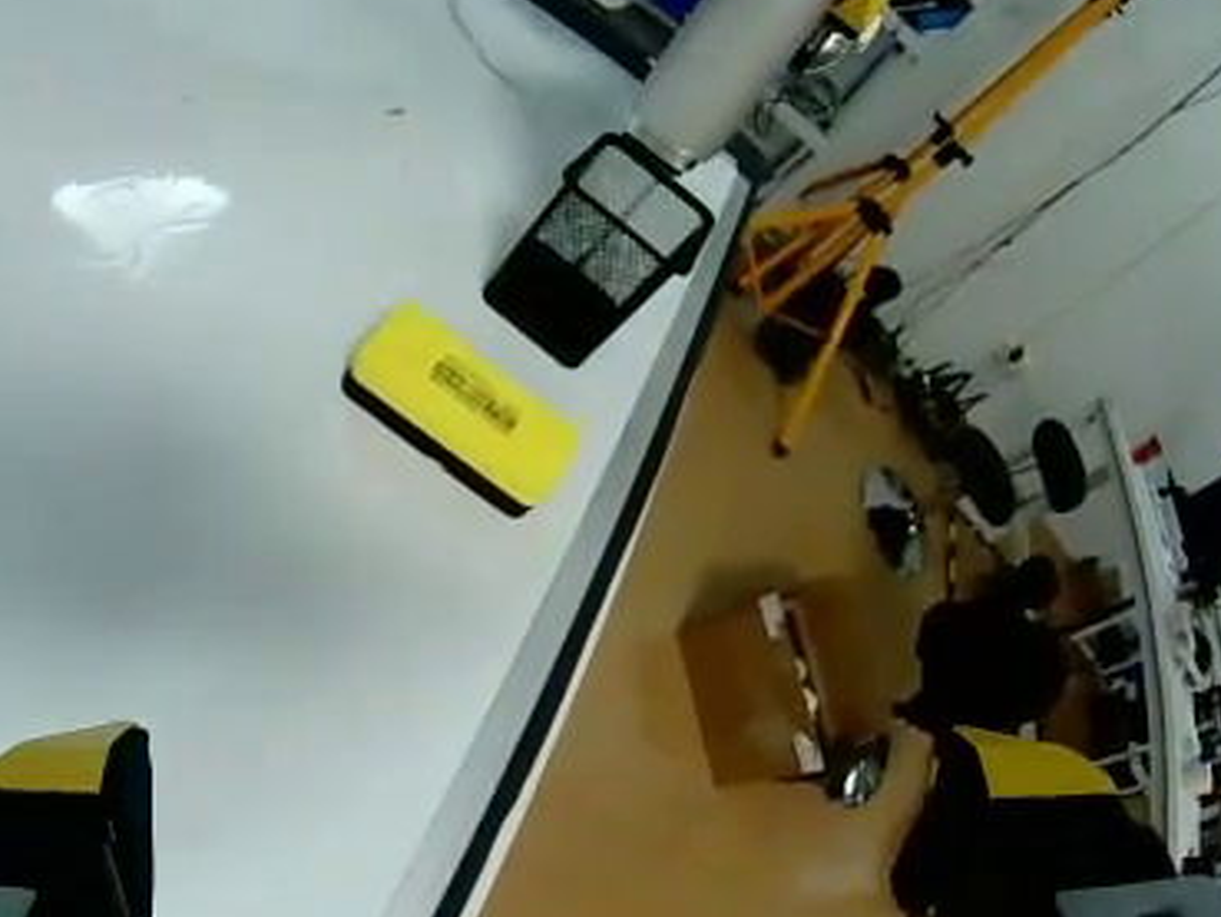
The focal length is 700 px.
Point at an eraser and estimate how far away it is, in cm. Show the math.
Pixel: (464, 405)
Opposite edges: (366, 335), (561, 484)
Apparent span = √((561 - 366)² + (484 - 335)²) = 245 px
Physical span ≈ 11.2 cm
Depth = focal length × physical span / apparent span = 700 × 11.2 / 245 = 32.0 cm
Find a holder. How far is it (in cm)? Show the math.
Pixel: (600, 249)
Opposite edges: (543, 206), (651, 294)
Apparent span = √((651 - 543)² + (294 - 206)²) = 139 px
Physical span ≈ 7.1 cm
Depth = focal length × physical span / apparent span = 700 × 7.1 / 139 = 35.8 cm
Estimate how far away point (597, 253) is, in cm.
34.4
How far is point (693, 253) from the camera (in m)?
0.36
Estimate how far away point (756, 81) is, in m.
0.28
